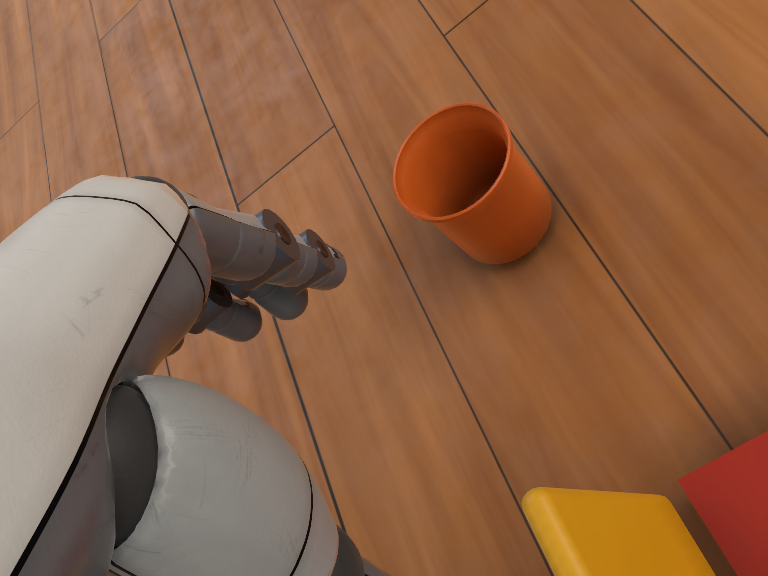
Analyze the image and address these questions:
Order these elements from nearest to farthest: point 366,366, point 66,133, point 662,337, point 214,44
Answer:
point 662,337
point 366,366
point 214,44
point 66,133

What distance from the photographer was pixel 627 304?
1.541 feet

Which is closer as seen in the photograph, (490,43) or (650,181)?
(650,181)

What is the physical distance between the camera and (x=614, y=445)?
44.3 centimetres

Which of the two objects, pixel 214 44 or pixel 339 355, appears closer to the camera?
pixel 339 355

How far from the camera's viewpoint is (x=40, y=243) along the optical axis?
10.8 cm

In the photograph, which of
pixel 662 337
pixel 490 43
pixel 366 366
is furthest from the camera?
pixel 490 43

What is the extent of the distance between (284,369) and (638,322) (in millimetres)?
295

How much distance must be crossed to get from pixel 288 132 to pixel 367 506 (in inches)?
14.96

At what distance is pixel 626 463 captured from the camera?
0.44 m

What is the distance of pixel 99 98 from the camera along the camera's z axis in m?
0.94

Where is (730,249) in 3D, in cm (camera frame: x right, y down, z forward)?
(21.8, -2.4, 44.7)

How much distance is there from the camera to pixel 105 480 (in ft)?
0.28

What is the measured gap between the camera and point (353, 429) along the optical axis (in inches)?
21.68

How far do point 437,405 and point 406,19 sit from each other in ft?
1.24

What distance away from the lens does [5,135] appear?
105.6 centimetres

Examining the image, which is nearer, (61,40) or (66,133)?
(66,133)

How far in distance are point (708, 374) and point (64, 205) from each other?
1.321 ft

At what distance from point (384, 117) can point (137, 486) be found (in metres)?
0.59

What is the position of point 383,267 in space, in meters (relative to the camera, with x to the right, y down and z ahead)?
(0.000, -0.017, 0.590)

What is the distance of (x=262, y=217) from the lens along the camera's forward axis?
0.18 m

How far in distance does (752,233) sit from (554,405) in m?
0.16

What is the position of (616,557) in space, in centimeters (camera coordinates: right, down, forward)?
(9.0, 10.4, 27.4)
